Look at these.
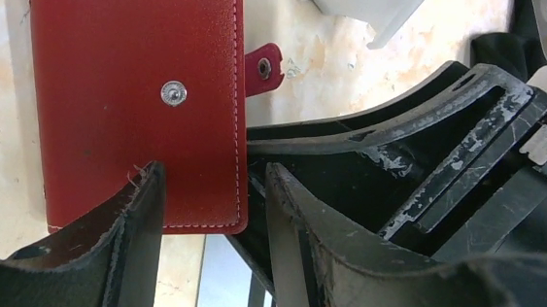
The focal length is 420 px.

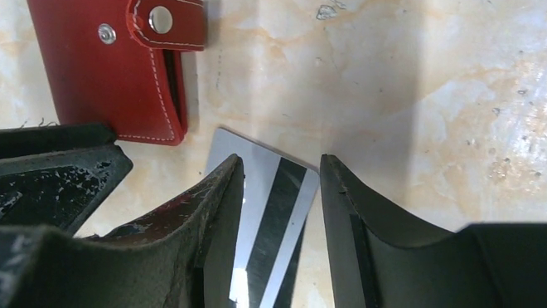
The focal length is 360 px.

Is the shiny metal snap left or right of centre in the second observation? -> left
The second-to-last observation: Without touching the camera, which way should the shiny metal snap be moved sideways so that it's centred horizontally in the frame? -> right
